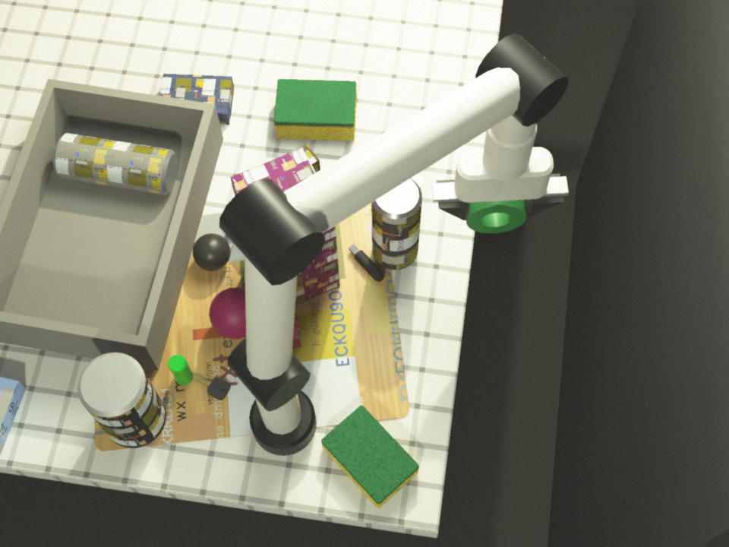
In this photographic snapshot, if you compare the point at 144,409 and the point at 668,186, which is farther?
the point at 668,186

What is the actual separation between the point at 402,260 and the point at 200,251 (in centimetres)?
22.4

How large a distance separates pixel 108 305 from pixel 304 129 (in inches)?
12.10

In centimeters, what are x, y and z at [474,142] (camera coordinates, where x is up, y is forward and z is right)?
(15.8, 129.0, 13.2)

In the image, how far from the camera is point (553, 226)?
2211 mm

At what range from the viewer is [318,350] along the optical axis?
1180mm

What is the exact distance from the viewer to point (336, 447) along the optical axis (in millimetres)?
1109

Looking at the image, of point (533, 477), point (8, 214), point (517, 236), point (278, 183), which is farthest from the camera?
point (517, 236)

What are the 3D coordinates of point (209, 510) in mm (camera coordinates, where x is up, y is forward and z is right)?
(-437, 1978, -287)

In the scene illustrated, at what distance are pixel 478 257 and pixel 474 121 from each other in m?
1.354

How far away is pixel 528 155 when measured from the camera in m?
0.972

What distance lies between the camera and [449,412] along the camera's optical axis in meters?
1.151

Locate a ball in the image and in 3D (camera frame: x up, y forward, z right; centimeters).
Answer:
(229,313), at (-4.2, 114.1, -14.4)

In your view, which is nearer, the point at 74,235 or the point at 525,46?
the point at 525,46

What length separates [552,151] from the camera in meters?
2.286

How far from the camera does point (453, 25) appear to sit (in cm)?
136.2

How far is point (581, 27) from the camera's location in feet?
7.934

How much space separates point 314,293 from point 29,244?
33.7 centimetres
